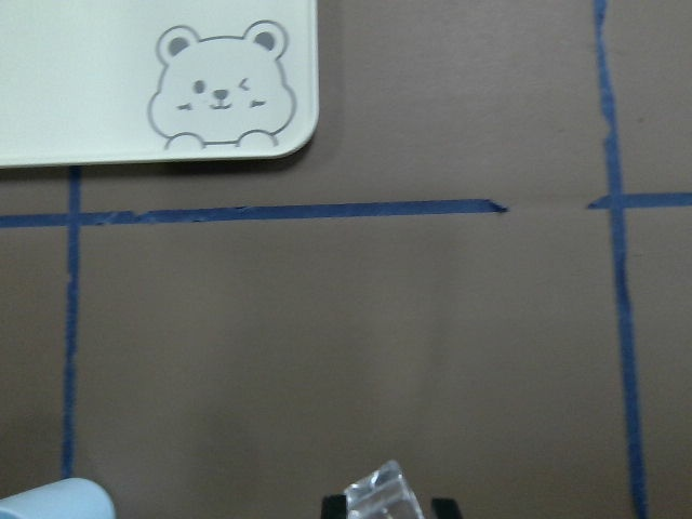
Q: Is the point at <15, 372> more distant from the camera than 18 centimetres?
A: Yes.
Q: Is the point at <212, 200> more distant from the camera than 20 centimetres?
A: Yes.
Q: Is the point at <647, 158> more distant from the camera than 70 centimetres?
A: No.
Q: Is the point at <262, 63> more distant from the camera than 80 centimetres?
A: No.
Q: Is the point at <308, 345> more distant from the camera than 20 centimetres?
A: Yes.
